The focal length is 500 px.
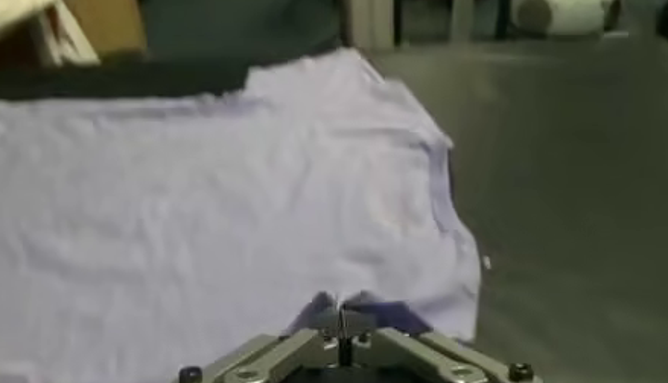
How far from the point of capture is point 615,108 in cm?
53.8

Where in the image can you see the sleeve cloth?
(419,301)

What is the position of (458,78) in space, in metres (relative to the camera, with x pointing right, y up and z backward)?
(0.150, 0.137, -0.614)

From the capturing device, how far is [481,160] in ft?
1.560

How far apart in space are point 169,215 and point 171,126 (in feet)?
0.519

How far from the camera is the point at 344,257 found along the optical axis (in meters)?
0.376

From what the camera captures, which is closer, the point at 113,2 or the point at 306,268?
the point at 306,268

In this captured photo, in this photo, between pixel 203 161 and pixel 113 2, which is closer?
pixel 203 161

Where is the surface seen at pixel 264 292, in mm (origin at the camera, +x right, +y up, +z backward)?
(-50, -71, -352)

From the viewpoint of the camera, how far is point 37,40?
1243mm

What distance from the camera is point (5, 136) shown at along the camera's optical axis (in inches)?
21.99

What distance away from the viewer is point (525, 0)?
2680 mm

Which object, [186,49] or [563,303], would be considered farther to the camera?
[186,49]

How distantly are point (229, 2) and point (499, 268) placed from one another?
12.102 feet

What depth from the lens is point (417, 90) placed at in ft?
1.954

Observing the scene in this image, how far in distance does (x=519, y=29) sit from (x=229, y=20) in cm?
181.7

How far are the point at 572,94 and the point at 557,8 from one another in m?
2.363

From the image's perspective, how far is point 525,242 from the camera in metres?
0.387
